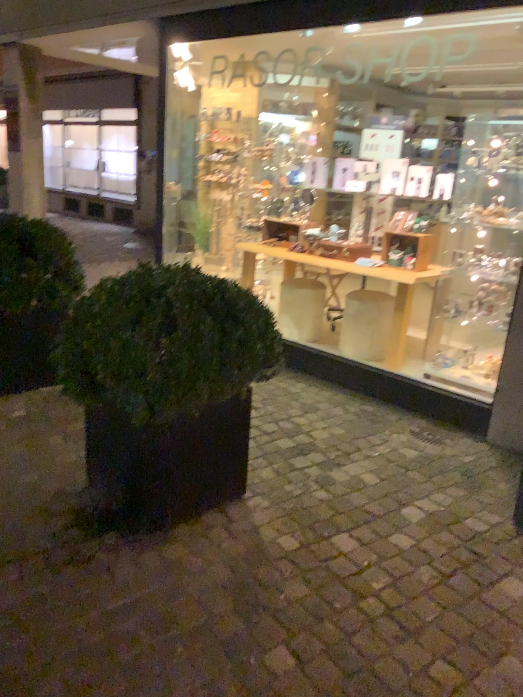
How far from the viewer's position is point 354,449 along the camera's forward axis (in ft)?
9.63

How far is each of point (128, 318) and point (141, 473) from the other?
632 mm

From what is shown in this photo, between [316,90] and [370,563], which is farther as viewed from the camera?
[316,90]

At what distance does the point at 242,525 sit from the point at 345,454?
31.7 inches

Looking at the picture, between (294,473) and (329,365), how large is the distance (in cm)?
137

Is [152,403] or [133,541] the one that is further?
[133,541]

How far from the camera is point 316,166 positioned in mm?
4730

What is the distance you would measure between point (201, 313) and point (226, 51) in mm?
2835

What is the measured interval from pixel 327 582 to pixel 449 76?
8.72 feet

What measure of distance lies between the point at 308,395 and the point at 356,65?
2009 millimetres

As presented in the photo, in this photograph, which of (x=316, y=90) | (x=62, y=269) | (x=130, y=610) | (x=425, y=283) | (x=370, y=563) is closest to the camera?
(x=130, y=610)

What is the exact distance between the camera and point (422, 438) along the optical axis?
3.10 meters

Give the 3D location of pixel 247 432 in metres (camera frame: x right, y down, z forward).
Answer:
(-0.07, 0.48, 3.02)

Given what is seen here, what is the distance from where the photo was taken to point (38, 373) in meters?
3.45

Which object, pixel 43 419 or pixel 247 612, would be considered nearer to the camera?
pixel 247 612

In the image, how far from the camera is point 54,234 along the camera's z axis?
337cm

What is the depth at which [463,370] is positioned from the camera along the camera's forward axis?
4.12 m

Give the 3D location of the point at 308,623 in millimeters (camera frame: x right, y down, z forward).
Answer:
(146, 875, 1780)

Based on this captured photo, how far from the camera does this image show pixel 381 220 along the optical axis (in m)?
4.54

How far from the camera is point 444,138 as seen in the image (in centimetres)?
387

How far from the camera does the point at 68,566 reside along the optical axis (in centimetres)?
197

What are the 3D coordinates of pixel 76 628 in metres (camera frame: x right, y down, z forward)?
(-0.55, 0.86, 1.72)

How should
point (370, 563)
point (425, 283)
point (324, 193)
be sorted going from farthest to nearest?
1. point (324, 193)
2. point (425, 283)
3. point (370, 563)
